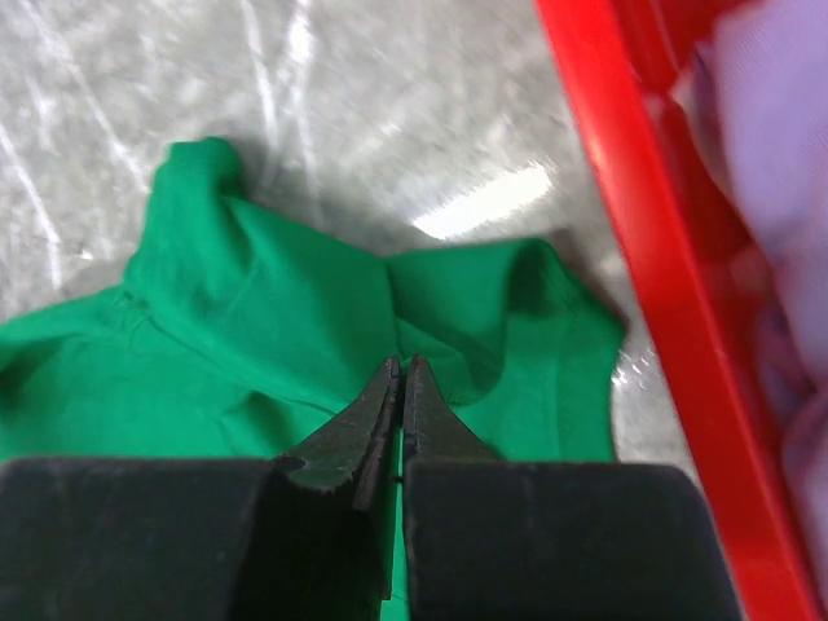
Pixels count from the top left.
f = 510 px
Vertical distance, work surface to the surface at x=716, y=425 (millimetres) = 78
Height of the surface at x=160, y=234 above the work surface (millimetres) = 26
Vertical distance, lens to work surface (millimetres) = 195
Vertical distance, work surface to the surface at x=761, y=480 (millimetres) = 77
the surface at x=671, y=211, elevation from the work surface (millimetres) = 77
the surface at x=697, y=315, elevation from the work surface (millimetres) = 78
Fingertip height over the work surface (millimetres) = 75
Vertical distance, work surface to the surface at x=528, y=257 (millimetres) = 0
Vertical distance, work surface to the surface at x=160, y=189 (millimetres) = 20
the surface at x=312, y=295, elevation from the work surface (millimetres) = 31
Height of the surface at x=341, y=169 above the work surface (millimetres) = 0
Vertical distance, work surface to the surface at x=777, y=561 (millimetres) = 77
